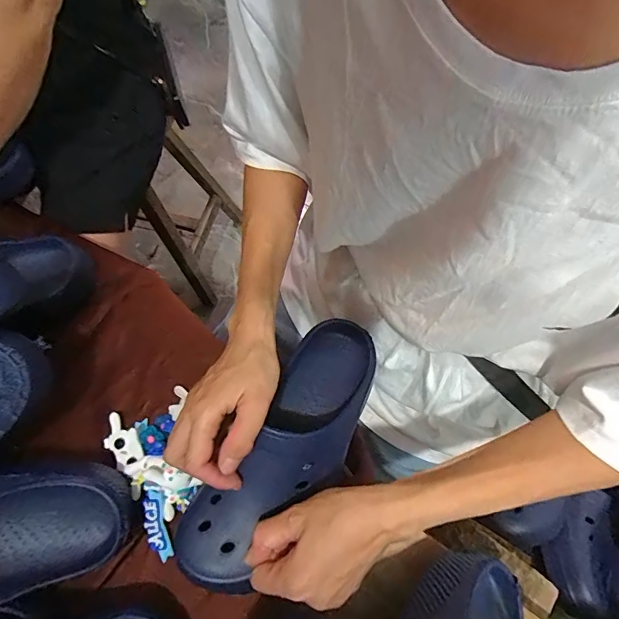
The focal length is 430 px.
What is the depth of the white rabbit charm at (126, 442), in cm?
42.1
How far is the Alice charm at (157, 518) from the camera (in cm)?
39.6
